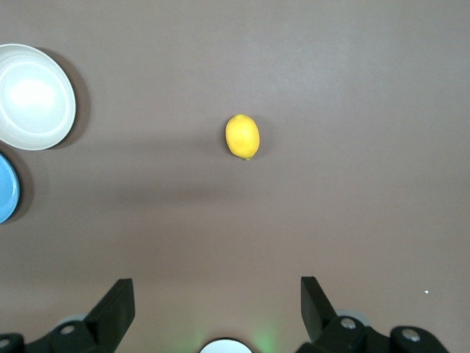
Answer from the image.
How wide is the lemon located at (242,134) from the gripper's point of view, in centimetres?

6.4

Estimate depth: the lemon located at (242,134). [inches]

20.7

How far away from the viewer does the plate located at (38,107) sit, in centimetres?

56.1

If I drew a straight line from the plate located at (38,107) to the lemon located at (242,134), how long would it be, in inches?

16.2

